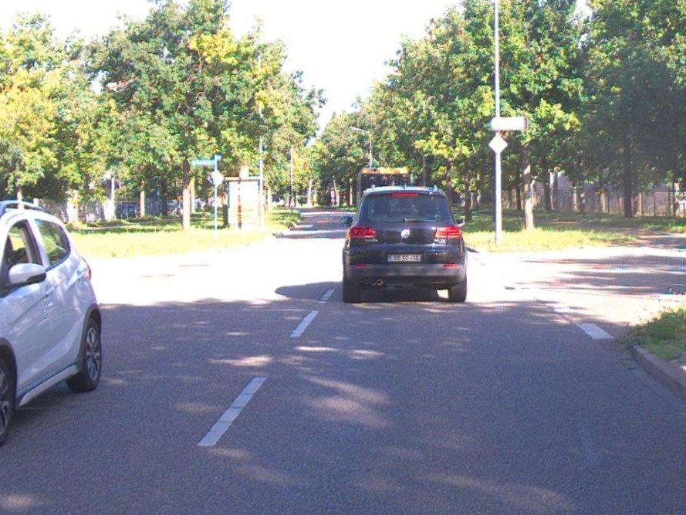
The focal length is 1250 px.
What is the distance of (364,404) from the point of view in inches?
377

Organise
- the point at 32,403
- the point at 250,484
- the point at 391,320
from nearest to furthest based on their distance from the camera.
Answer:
the point at 250,484
the point at 32,403
the point at 391,320

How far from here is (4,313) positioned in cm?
861

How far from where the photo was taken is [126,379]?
11.3 m

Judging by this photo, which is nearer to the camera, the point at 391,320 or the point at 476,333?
the point at 476,333

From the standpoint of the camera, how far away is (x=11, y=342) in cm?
854

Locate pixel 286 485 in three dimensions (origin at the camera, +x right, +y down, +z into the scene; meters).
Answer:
(-0.31, 1.20, 7.01)

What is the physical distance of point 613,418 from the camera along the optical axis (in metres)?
8.89

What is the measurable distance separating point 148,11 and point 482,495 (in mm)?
45463

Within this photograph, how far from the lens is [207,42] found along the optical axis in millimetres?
47160

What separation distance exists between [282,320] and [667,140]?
131 ft

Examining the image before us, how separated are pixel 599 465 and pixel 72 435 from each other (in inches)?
142

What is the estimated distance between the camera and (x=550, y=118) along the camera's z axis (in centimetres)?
4537

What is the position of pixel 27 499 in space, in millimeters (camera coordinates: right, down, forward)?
(-1668, 1219, 6855)

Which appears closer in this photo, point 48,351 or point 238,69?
point 48,351

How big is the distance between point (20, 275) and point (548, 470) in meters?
4.17

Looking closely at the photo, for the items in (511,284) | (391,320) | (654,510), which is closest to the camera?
(654,510)

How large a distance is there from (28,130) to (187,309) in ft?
159

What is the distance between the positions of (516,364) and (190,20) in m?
37.2

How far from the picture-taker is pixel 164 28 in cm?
4885

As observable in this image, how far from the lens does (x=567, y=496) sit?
6781 millimetres

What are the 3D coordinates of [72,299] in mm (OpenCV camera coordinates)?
(-2091, 301, 9902)

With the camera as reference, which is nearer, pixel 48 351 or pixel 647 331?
pixel 48 351
